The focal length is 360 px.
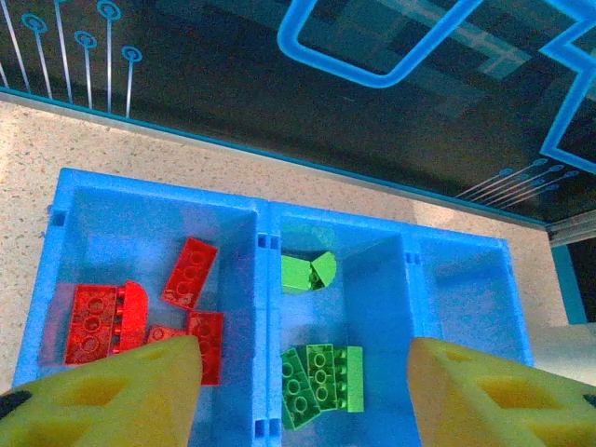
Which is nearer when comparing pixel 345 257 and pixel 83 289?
pixel 83 289

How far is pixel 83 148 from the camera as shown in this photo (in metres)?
0.363

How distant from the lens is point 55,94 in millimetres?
373

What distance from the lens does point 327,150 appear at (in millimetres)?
477

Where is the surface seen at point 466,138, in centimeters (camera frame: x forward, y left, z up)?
(44.7, -20.9, 10.5)

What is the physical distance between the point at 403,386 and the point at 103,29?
0.409 m

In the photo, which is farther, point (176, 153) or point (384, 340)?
point (176, 153)

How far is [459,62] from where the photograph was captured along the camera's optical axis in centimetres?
33.5

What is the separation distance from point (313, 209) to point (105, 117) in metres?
0.252

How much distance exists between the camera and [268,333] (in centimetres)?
27.2

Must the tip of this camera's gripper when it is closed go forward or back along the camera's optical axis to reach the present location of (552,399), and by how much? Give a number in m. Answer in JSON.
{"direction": "back", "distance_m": 0.032}

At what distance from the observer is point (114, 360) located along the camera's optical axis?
7.5 cm

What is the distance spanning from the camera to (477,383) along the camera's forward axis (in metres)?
0.067

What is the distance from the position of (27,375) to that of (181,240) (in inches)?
6.91

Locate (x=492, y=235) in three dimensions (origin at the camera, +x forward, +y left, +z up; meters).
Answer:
(0.603, -0.325, -0.020)

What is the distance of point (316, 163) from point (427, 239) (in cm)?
19.1

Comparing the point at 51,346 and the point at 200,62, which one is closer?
the point at 51,346

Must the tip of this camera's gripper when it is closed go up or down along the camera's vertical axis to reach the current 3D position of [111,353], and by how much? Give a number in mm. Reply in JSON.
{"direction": "down", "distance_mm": 73}

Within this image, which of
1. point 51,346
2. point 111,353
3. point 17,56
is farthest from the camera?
point 17,56

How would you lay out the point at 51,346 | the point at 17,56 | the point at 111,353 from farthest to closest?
the point at 17,56
the point at 111,353
the point at 51,346

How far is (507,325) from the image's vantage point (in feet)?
1.335

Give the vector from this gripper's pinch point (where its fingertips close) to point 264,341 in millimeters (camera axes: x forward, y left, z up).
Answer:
(176, 26, -54)

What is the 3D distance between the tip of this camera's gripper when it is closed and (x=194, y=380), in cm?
2.8

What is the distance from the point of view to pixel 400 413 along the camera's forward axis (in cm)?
32.9

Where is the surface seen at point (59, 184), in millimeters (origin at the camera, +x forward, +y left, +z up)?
(242, 161, 26)

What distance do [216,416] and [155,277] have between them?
0.458ft

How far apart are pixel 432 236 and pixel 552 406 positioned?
0.334 m
